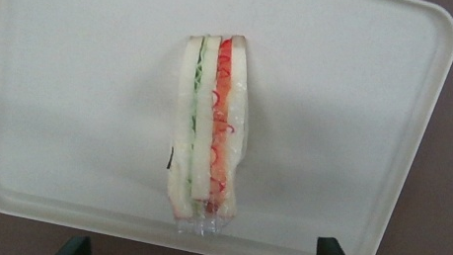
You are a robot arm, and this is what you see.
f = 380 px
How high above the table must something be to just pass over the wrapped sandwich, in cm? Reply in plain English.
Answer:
The top of the wrapped sandwich is 9.6 cm above the table.
